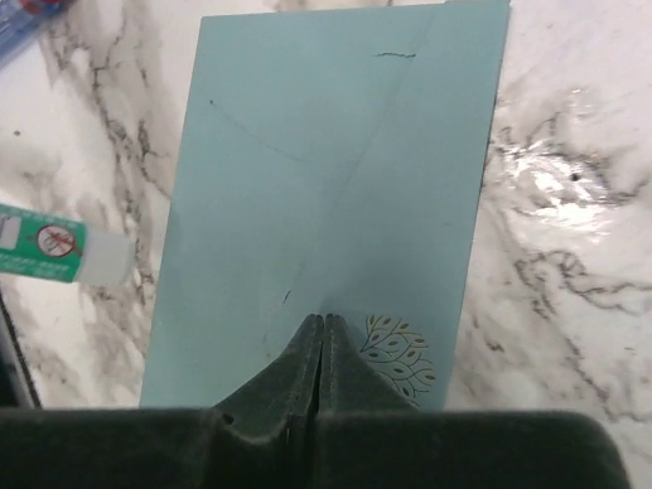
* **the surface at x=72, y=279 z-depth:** 15.3 cm
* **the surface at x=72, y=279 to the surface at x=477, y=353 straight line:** 12.2 cm
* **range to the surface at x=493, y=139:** 13.9 cm
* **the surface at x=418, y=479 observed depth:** 3.0 cm
